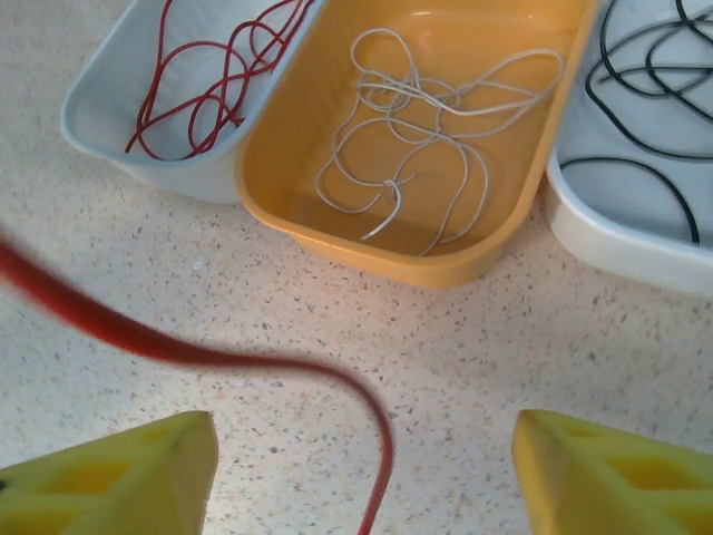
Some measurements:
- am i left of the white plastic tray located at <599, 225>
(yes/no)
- yes
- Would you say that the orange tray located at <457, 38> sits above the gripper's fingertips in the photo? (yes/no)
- Yes.
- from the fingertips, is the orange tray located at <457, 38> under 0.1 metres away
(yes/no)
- no
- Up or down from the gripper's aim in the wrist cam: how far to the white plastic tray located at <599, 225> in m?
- Estimate: 0.006 metres up.
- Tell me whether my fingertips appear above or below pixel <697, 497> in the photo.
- The fingertips appear above pixel <697, 497> in the photo.
